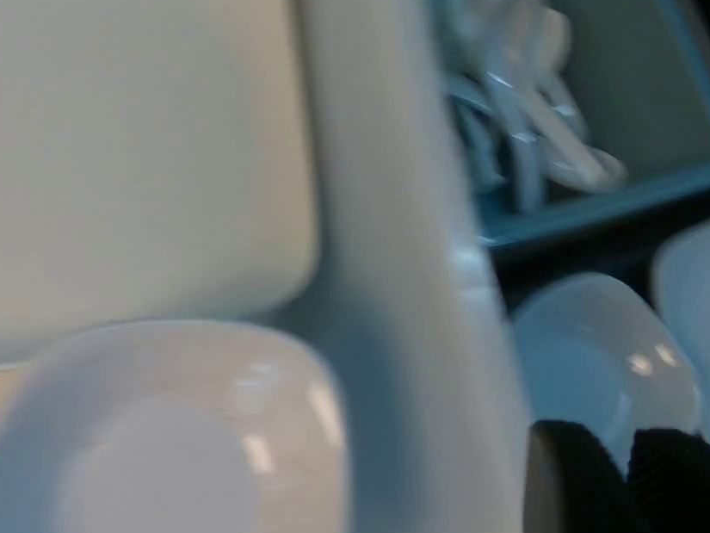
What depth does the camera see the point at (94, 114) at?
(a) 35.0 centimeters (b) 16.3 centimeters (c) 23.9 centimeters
a
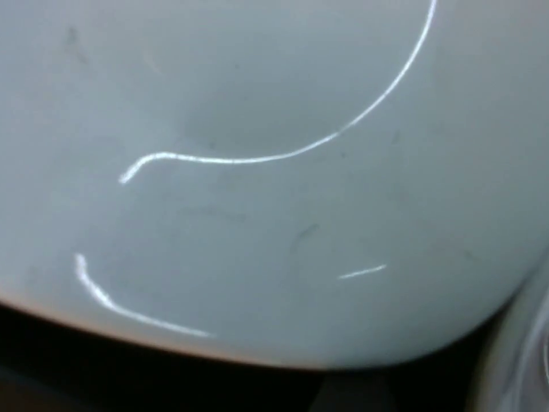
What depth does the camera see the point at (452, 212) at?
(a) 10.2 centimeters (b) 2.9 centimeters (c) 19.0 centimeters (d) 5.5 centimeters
a
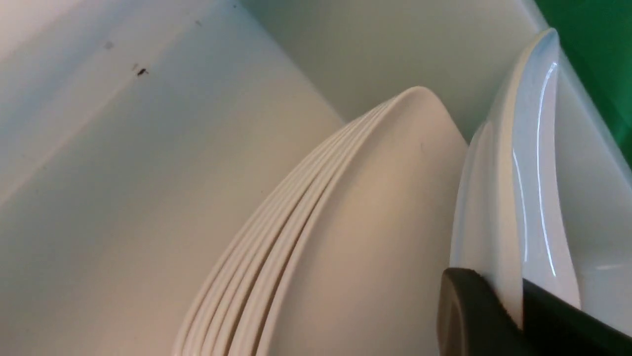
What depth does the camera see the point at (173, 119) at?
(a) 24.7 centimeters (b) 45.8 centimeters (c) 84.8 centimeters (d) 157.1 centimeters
a
